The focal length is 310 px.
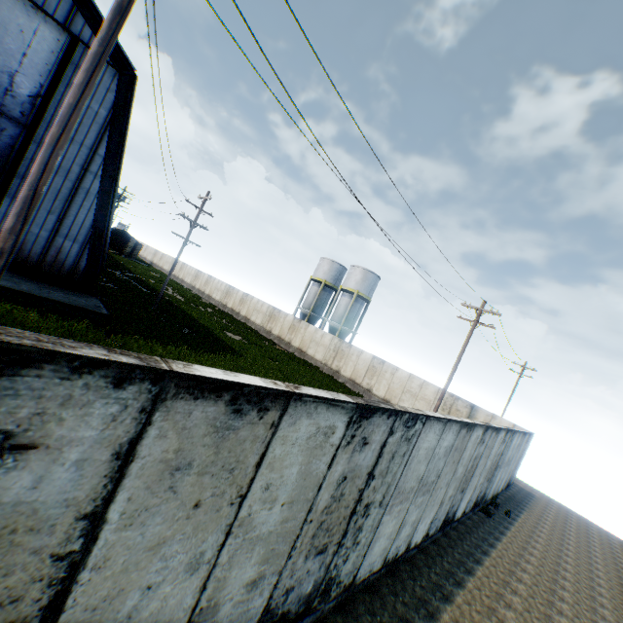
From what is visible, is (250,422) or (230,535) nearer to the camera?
(250,422)

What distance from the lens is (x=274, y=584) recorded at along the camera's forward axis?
381cm

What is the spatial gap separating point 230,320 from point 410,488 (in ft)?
104

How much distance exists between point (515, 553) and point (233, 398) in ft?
45.6

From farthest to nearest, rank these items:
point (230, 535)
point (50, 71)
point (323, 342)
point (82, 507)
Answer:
point (323, 342)
point (50, 71)
point (230, 535)
point (82, 507)

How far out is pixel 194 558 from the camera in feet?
9.02

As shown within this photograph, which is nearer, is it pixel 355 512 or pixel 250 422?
pixel 250 422

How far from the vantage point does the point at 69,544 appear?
1976 millimetres

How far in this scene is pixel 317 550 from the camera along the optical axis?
4301mm

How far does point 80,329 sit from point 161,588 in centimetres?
1226

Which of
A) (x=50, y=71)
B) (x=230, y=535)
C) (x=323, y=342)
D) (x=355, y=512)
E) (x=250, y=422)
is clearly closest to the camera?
(x=250, y=422)

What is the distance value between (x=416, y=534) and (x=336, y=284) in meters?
36.3

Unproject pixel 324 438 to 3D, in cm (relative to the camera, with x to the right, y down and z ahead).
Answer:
(15, 146, 358)

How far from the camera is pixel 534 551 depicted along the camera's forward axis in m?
11.9

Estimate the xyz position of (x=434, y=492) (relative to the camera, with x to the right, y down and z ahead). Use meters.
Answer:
(2.96, 4.35, 7.50)

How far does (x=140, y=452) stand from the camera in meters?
2.11

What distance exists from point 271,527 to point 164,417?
2116 mm

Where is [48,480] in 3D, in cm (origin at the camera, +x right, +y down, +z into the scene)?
(-151, 97, 178)

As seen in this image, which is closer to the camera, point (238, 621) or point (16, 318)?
point (238, 621)

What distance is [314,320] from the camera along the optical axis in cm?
4297

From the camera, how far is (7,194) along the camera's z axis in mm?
13562

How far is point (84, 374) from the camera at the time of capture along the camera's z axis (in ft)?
5.73

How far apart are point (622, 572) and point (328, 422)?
20092 mm
